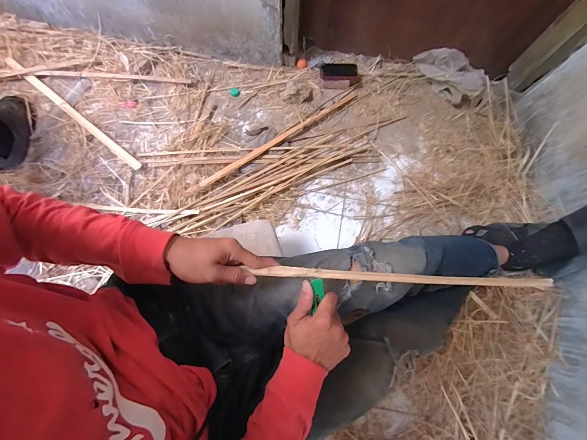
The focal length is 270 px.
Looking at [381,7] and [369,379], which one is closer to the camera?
[369,379]

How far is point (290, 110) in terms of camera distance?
3.291ft

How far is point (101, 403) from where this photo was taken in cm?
26.5

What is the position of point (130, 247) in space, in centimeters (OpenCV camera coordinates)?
(-22.1, 3.7, 36.7)

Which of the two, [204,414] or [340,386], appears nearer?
[204,414]

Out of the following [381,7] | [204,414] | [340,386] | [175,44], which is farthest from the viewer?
[175,44]

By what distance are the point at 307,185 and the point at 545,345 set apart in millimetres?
806

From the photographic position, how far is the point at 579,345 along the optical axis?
0.678m

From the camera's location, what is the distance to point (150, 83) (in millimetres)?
1000

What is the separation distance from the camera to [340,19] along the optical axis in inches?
39.37

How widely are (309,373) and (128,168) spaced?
86.9 centimetres

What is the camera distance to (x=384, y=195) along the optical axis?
3.029ft

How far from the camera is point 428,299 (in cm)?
60.6

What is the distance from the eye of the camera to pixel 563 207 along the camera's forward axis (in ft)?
2.557

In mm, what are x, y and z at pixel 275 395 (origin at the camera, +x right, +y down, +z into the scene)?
(-25, 244, 375)

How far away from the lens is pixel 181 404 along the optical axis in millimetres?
342

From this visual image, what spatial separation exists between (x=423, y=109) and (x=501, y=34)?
323 millimetres

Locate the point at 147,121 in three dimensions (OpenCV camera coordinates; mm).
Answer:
(-526, -356, 974)

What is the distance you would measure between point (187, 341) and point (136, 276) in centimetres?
12.2

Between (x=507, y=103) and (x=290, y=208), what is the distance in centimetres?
90.4

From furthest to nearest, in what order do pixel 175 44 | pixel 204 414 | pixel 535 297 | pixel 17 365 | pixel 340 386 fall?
1. pixel 175 44
2. pixel 535 297
3. pixel 340 386
4. pixel 204 414
5. pixel 17 365

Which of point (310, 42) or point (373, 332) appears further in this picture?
point (310, 42)

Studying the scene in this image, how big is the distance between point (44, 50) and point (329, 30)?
1.093 meters
